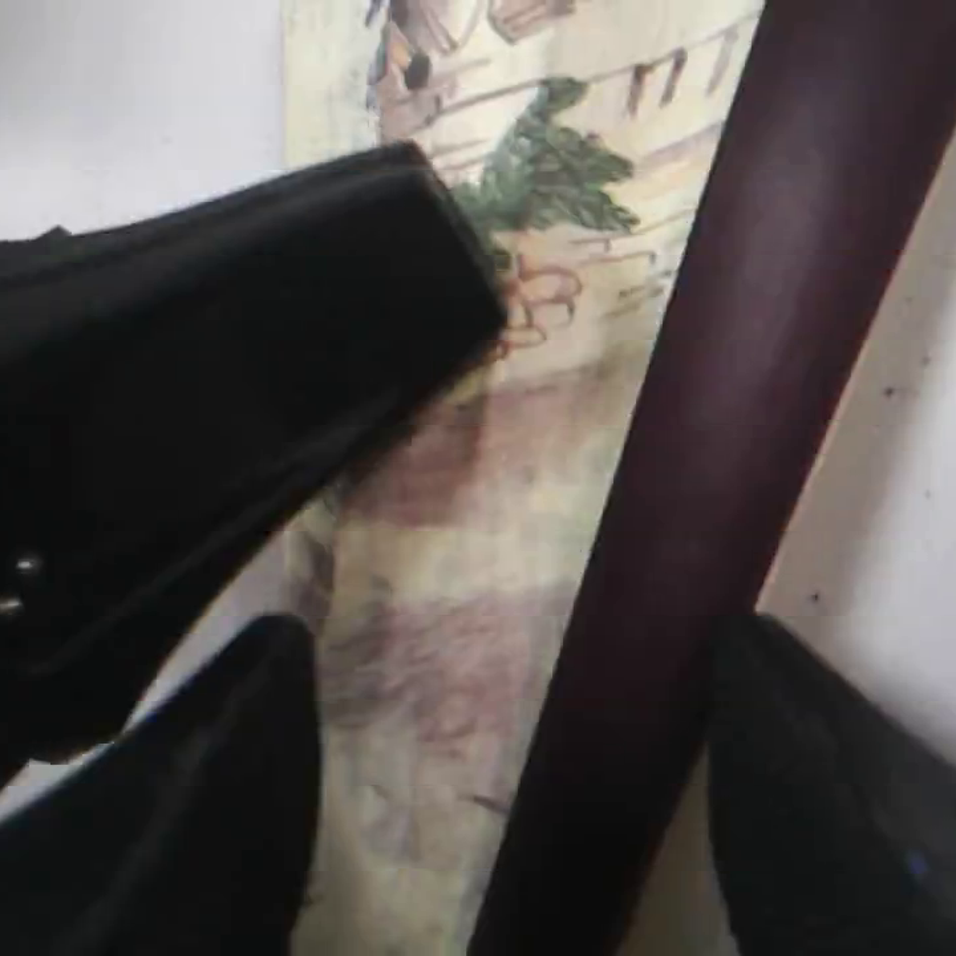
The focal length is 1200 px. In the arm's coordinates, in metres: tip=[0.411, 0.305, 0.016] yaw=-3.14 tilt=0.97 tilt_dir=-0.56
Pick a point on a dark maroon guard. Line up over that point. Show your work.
Dark maroon guard: at (865, 64)
Spot straight below the gripper: (625, 698)
Offset right in the image ≈ 0.029 m
Offset up in the image ≈ 0.064 m
Image right, in the arm's axes = (cos(yaw), sin(yaw)) = (cos(-3.14), sin(-3.14)) = (-1.000, -0.002)
Image up, in the arm's axes = (-sin(yaw), cos(yaw)) = (0.002, -1.000)
Move = offset right × image right + offset up × image up = 0.029 × (-1.000, -0.002) + 0.064 × (0.002, -1.000) = (-0.029, -0.064) m
New position = tip + move = (0.411, 0.305) + (-0.029, -0.064) = (0.382, 0.241) m
Length of the move = √((-0.029)² + (-0.064)²) = 0.070 m
Lined up before moving (within 0.02 m)? 0.070 ≥ 0.02, so no
